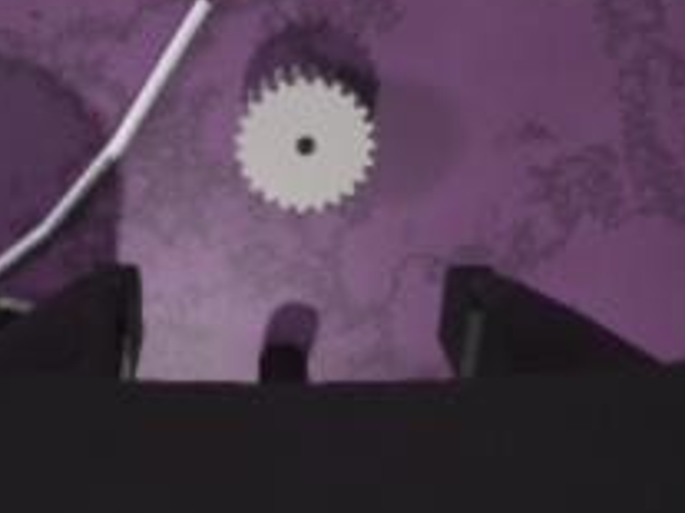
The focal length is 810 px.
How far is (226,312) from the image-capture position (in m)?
0.271

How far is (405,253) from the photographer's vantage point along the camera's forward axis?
0.269 m

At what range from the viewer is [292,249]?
10.39 inches

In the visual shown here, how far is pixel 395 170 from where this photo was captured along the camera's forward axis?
0.840 feet

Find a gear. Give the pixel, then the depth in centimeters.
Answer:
(306, 160), 23.2 centimeters

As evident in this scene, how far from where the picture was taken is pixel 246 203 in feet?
0.838
